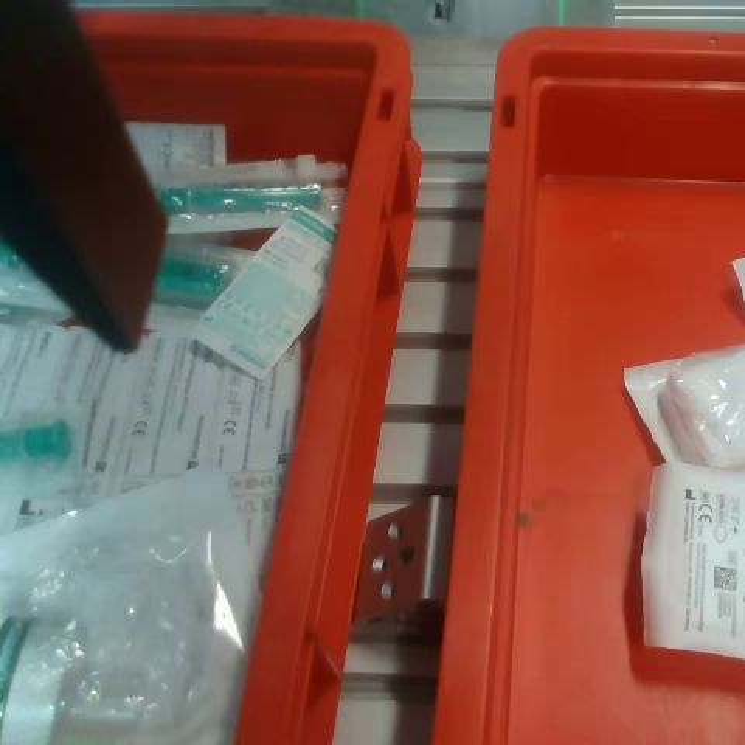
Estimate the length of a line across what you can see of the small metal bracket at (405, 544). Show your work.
Physical size ≈ 4.0 cm
Edge pixels: (399, 611), (409, 506)
Size in pixels = sqrt((409 - 399)^2 + (611 - 506)^2) = 105 px
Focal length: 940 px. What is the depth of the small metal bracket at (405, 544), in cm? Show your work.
Depth = focal length * physical size / size in pixels = 940 * 4.0 / 105 = 35.8 cm
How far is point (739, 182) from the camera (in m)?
0.489
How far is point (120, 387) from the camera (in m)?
0.416
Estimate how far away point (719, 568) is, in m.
0.353
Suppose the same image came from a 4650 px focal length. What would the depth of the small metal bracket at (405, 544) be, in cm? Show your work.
Depth = focal length * physical size / size in pixels = 4650 * 4.0 / 105 = 177.1 cm
